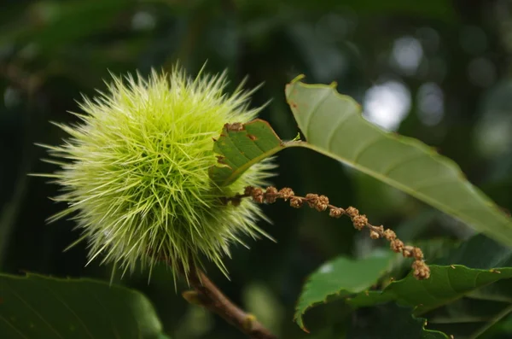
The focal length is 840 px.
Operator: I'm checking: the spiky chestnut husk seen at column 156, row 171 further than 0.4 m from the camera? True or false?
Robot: False.
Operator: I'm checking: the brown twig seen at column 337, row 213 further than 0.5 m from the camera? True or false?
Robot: False.
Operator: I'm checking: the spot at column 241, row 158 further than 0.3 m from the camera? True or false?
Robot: False.
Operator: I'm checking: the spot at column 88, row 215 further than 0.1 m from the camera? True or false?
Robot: True.
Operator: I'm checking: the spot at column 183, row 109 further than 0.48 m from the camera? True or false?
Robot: False.
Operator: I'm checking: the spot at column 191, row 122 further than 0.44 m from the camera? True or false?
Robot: False.
